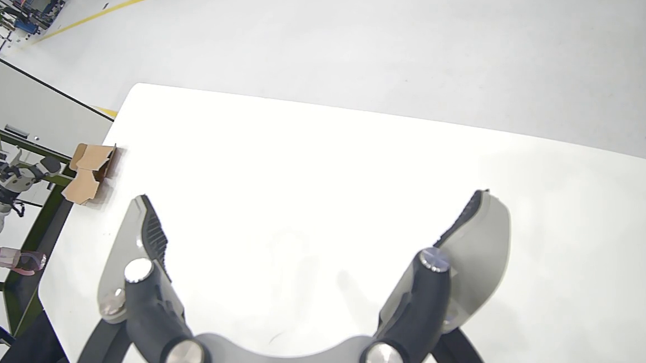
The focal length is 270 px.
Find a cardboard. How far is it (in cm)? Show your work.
Pixel: (90, 160)
Edges: (75, 202), (96, 146)
Apparent span = sqrt((96 - 75)^2 + (202 - 146)^2) = 60 px
Physical span ≈ 14.2 cm
Depth = focal length * physical span / apparent span = 270 * 14.2 / 60 = 63.9 cm
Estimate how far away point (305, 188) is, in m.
0.349
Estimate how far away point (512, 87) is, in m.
0.821
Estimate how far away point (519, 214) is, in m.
0.227
